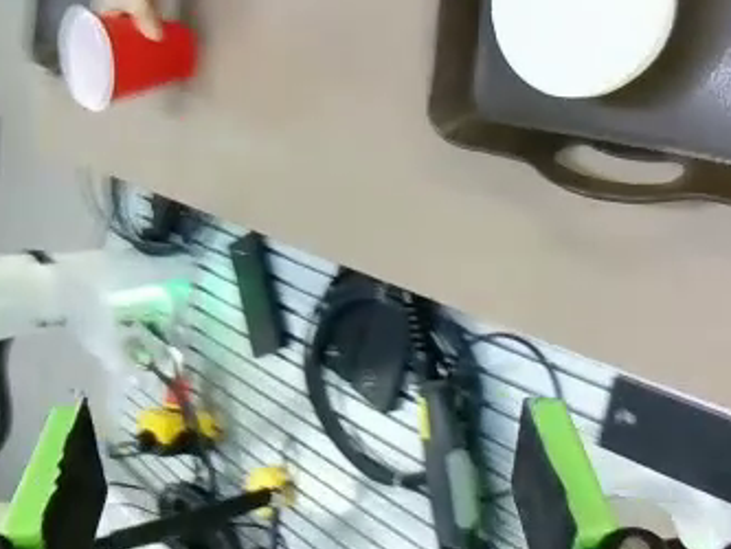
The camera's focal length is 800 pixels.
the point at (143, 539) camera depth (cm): 73.7
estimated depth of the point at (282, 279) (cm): 93.9
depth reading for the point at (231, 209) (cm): 75.2
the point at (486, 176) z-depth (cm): 53.8
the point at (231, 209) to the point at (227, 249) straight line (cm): 25.3
